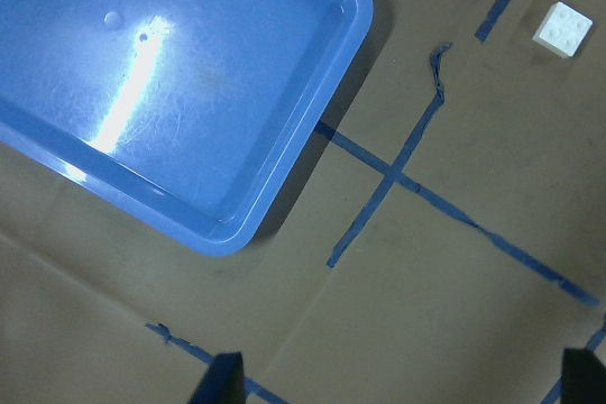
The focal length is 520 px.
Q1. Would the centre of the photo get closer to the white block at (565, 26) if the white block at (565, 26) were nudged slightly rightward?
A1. no

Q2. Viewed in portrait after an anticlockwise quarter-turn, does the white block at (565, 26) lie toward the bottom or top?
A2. top

